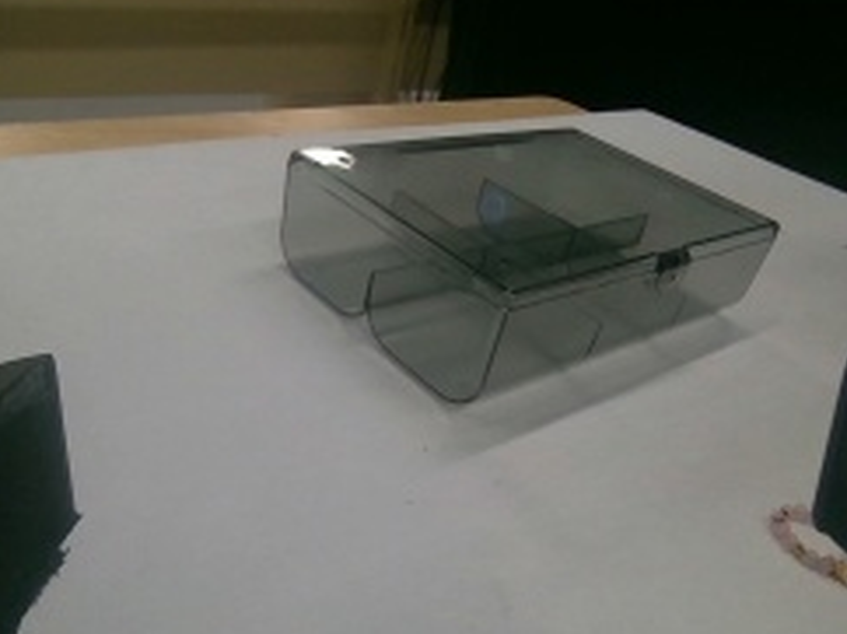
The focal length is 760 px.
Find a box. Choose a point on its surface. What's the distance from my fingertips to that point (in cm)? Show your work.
Where the fingertips would meet: pixel (428, 382), depth ≈ 11.2 cm
Box: pixel (407, 246), depth ≈ 25.7 cm
Ahead = object depth - fingertip depth = 25.7 - 11.2 = 14.5 cm
Right of the fingertips ≈ 0.6 cm
Down from the fingertips ≈ -4.3 cm
Straight-line distance = √(ahead² + right² + down²) = √(14.5² + 0.6² + (-4.3)²) = 15.1 cm
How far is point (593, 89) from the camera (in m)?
1.260
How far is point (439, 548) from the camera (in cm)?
20.9
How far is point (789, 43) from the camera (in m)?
0.947
